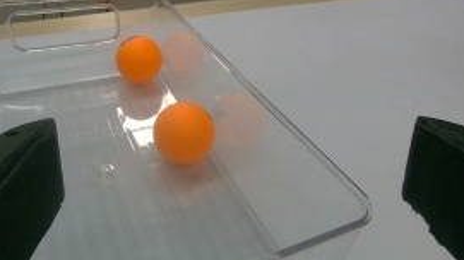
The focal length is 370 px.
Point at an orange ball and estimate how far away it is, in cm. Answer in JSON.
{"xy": [184, 130], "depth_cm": 22.8}
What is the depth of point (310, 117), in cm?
31.2
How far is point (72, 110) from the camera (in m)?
0.300
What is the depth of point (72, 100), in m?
0.311
